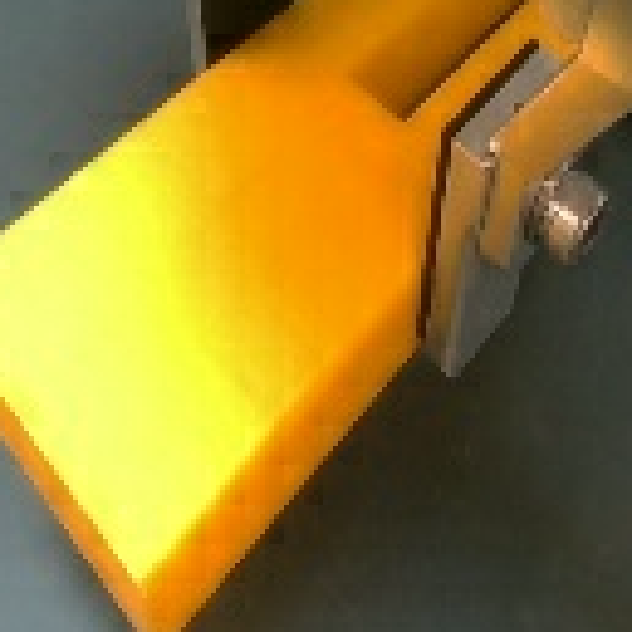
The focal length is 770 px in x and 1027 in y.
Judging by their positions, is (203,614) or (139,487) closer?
(139,487)

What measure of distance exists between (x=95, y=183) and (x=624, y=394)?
0.405ft

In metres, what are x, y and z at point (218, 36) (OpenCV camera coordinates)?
(-0.021, -0.044, 0.163)

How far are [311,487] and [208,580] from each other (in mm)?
47

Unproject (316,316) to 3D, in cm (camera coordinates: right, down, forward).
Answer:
(0.0, 0.0, 13.0)

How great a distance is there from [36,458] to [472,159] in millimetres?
77

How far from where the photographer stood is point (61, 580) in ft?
0.51

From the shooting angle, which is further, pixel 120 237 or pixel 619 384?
pixel 619 384

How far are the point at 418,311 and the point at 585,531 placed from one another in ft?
0.19

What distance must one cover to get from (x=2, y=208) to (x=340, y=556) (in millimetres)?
112

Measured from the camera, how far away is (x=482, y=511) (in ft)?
0.54

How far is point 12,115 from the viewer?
0.701 ft

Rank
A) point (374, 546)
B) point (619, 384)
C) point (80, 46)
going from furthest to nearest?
point (80, 46), point (619, 384), point (374, 546)

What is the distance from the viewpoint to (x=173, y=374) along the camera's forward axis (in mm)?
123

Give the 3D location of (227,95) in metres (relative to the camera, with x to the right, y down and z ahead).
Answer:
(-0.018, -0.033, 0.154)

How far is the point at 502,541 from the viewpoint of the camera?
0.16 m

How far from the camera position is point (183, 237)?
0.14 metres

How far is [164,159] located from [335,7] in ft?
0.16

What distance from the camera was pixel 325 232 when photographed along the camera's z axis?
0.452 ft

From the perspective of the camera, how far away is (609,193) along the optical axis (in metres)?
0.21

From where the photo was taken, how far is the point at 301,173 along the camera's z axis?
14.4 centimetres

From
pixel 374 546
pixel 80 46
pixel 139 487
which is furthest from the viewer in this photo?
pixel 80 46

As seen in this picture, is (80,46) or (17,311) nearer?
(17,311)
